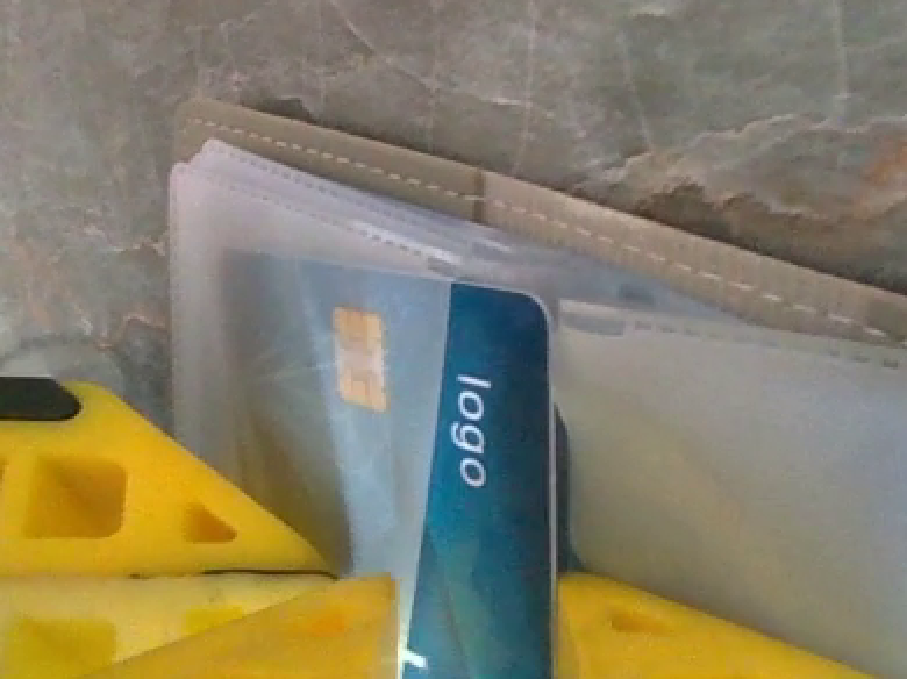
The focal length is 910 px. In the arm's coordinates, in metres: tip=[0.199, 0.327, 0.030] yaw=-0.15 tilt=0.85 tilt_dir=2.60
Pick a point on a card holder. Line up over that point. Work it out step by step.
Card holder: at (350, 159)
Going straight down, the gripper lands at: (484, 615)
Offset right in the image ≈ -0.035 m
Offset up in the image ≈ 0.045 m
Image right, in the arm's axes = (cos(yaw), sin(yaw)) = (cos(-0.15), sin(-0.15)) = (0.989, -0.149)
Image up, in the arm's axes = (-sin(yaw), cos(yaw)) = (0.149, 0.989)
Move = offset right × image right + offset up × image up = -0.035 × (0.989, -0.149) + 0.045 × (0.149, 0.989) = (-0.028, 0.050) m
Target = tip + move = (0.199, 0.327) + (-0.028, 0.050) = (0.171, 0.377) m
Length of the move = √((-0.028)² + 0.050²) = 0.057 m
Lined up already (within 0.02 m)? 0.057 ≥ 0.02, so no
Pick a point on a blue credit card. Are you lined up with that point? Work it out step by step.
Blue credit card: at (466, 424)
Going straight down, the gripper lands at: (484, 615)
Offset right in the image ≈ -0.004 m
Offset up in the image ≈ 0.020 m
Image right, in the arm's axes = (cos(yaw), sin(yaw)) = (cos(-0.15), sin(-0.15)) = (0.989, -0.149)
Image up, in the arm's axes = (-sin(yaw), cos(yaw)) = (0.149, 0.989)
Move = offset right × image right + offset up × image up = -0.004 × (0.989, -0.149) + 0.020 × (0.149, 0.989) = (-0.001, 0.020) m
Target = tip + move = (0.199, 0.327) + (-0.001, 0.020) = (0.198, 0.347) m
Length of the move = √((-0.001)² + 0.020²) = 0.02002 m
Lined up (within 0.02 m)? 0.02002 ≥ 0.02, so no
